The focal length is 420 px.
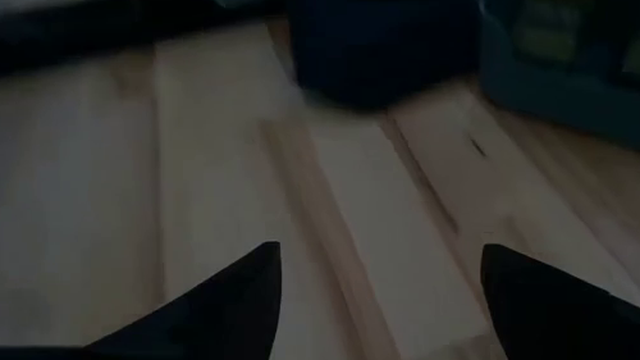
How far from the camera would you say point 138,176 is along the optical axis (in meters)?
0.264

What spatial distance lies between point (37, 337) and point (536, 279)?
219mm

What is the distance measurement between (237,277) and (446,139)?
0.201m

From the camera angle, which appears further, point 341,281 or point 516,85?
point 516,85

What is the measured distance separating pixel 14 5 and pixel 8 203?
25.4 centimetres

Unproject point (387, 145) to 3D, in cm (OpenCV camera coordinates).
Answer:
(4.2, -2.1, 25.6)

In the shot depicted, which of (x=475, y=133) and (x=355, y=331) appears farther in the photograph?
(x=475, y=133)

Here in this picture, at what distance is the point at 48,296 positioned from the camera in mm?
215

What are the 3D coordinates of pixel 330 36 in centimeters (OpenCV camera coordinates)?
(0.8, -10.1, 29.5)

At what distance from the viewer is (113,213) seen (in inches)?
9.67

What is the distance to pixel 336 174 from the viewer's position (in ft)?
0.804

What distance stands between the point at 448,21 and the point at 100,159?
0.838ft

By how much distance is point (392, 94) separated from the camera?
0.915 feet

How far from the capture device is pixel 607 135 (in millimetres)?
234

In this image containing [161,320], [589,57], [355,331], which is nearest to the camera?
[161,320]

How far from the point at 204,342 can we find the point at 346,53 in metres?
0.246

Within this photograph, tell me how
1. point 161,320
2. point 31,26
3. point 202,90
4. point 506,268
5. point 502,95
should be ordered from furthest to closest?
point 31,26 > point 202,90 > point 502,95 > point 506,268 > point 161,320

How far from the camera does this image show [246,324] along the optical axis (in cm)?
7.9

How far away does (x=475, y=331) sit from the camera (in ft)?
0.577

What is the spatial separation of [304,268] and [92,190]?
0.472 ft

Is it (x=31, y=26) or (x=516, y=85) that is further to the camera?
(x=31, y=26)

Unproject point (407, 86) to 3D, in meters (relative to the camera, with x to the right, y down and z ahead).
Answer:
(0.060, -0.064, 0.282)

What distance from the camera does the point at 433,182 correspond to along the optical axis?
9.17 inches
